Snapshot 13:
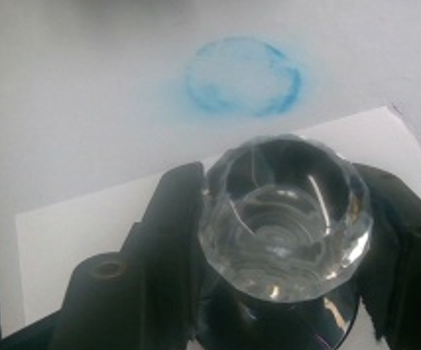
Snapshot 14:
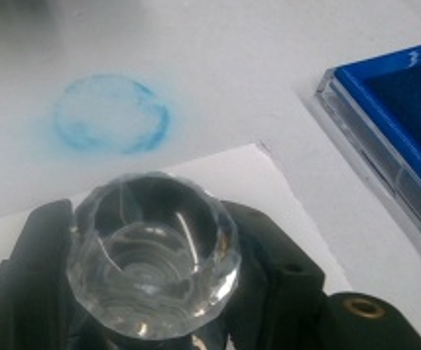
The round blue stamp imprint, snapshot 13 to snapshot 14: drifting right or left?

left

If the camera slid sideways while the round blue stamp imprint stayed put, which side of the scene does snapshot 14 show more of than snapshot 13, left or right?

right

